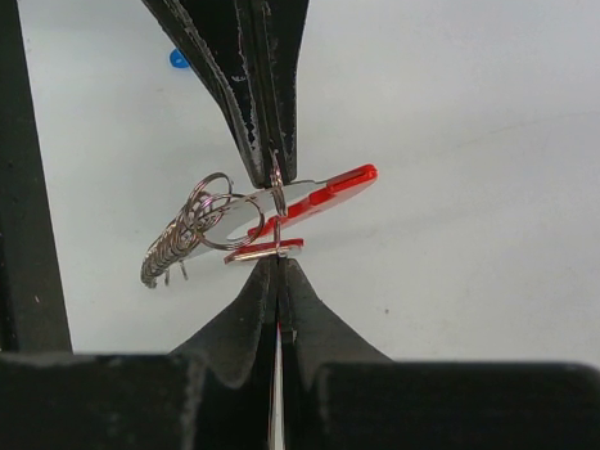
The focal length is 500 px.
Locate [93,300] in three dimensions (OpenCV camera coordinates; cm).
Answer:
(-14.8, 5.4, 35.5)

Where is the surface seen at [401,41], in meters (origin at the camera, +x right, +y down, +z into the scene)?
(0.102, -0.184, 0.501)

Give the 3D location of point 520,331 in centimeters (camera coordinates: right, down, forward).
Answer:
(20.4, 9.8, 47.3)

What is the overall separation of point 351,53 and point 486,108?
156 millimetres

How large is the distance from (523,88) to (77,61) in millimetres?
447

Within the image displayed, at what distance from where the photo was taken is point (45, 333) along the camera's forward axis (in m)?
0.342

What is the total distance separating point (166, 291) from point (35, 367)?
35.0cm

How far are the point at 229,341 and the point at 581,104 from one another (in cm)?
60.5

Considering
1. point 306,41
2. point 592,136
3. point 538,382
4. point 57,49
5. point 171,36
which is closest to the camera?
point 538,382

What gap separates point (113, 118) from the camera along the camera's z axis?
0.385m

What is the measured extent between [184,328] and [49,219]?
12.6 centimetres

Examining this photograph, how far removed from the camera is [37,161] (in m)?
0.362

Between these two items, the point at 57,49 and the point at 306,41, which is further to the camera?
the point at 306,41

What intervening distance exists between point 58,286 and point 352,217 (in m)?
0.240

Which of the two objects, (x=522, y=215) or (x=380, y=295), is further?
(x=522, y=215)

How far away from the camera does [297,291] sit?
11.5 cm

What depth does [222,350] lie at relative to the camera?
0.269 feet

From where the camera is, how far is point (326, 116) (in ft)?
1.485

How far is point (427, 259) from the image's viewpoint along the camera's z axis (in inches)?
17.98

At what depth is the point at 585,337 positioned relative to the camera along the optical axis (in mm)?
496

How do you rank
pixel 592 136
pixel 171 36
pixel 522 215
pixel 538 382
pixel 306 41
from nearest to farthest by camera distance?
pixel 538 382 < pixel 171 36 < pixel 306 41 < pixel 522 215 < pixel 592 136

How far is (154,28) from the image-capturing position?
412mm

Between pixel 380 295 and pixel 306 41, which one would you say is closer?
pixel 380 295
